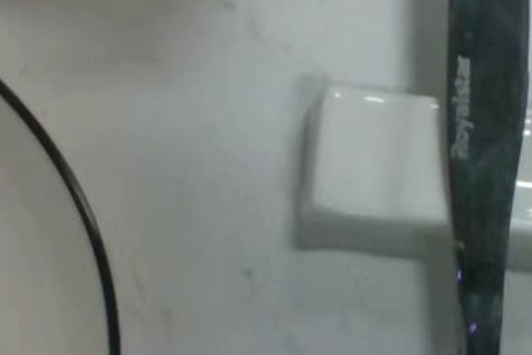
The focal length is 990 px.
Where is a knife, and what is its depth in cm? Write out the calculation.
Location: (483, 148)
Opposite edges: (448, 201), (512, 202)
Apparent size = √((512 − 448)² + (202 − 201)²) = 64 px
Actual size ≈ 1.4 cm
Depth = focal length × actual size / apparent size = 990 × 1.4 / 64 = 21.7 cm
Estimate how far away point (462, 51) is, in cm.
22.6
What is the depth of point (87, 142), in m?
0.236
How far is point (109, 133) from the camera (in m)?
0.236
